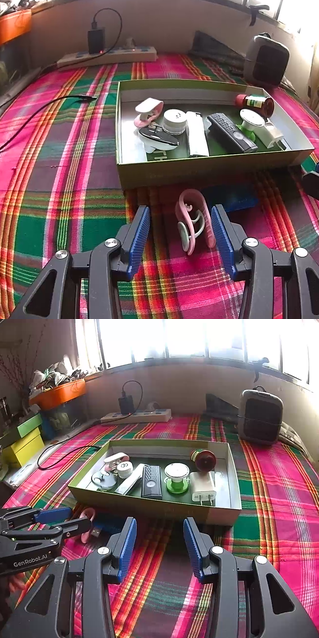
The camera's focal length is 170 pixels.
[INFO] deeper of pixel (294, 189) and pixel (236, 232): pixel (294, 189)
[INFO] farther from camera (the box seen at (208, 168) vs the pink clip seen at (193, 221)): box
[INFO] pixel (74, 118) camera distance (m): 0.212
